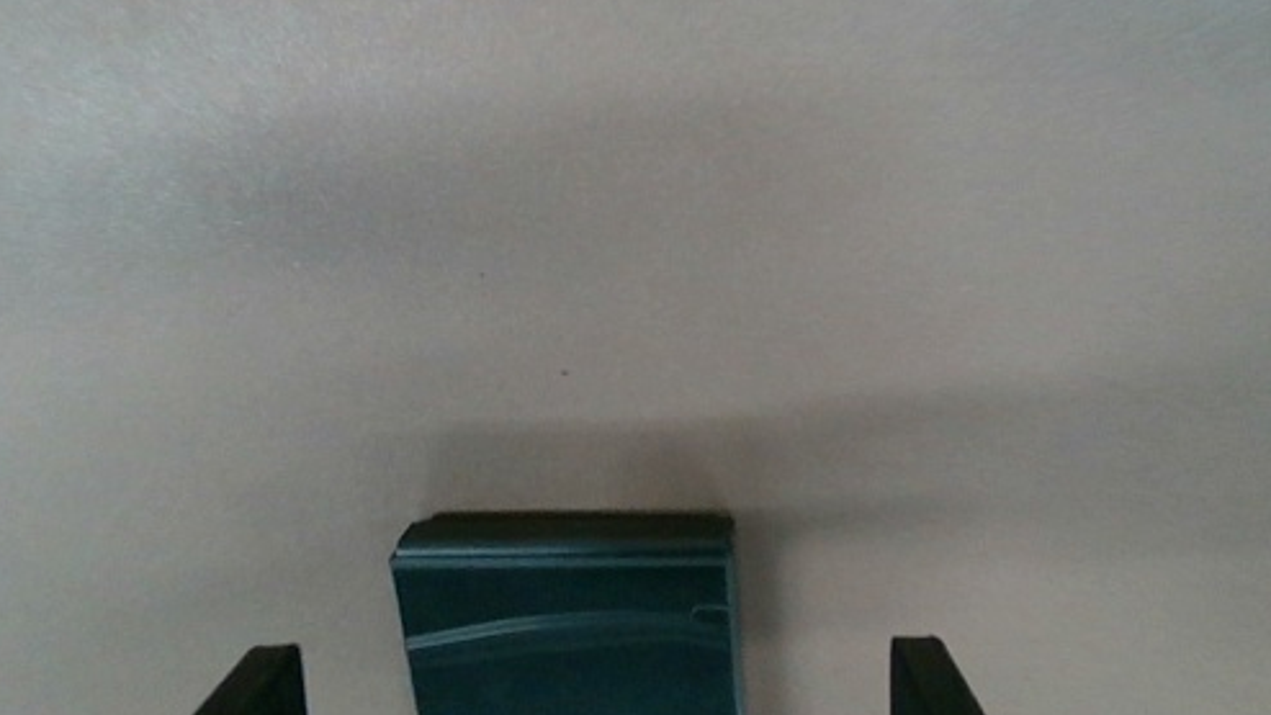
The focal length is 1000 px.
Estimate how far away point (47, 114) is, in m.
0.20
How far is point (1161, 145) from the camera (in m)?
0.18
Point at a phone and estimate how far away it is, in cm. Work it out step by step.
Location: (575, 693)
Opposite edges: (415, 704), (741, 692)
Apparent size = √((741 - 415)² + (704 - 692)²) = 326 px
Physical size ≈ 6.8 cm
Distance from the camera = focal length · physical size / apparent size = 1000 · 6.8 / 326 = 20.9 cm
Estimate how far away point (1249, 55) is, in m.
0.17
